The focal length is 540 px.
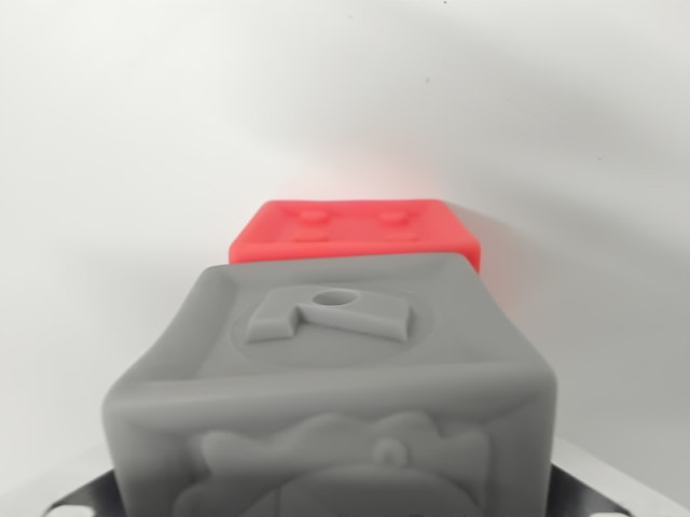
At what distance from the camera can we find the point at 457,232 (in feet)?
0.412

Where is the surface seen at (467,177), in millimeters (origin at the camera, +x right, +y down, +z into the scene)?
(34, -25, 162)

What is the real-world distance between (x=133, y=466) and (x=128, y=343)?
0.374ft

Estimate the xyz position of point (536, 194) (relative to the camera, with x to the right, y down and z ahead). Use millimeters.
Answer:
(55, -20, 164)

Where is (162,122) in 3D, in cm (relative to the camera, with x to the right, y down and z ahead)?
(-5.5, -4.0, 15.8)

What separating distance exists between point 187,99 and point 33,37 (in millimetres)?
44

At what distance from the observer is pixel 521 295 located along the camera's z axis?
173 mm

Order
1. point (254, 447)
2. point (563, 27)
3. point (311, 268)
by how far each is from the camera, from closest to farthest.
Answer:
point (254, 447) → point (311, 268) → point (563, 27)

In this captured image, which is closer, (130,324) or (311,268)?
(311,268)

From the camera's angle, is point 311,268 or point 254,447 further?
point 311,268

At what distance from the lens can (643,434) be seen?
18.7 centimetres

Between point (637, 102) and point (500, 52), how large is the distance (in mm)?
42

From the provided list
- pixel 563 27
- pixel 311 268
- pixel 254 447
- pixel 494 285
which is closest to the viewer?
pixel 254 447

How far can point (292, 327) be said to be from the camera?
0.084 metres

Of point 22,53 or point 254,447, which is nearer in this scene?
point 254,447

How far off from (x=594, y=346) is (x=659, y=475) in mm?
57

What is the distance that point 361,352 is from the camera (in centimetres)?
7.8

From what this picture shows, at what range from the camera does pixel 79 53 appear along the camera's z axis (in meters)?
0.152

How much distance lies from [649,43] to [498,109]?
0.044 meters

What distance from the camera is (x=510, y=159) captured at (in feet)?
0.528

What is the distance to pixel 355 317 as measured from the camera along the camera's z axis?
84 millimetres

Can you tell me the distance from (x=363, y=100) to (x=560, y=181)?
0.206ft

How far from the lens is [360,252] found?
11.4cm
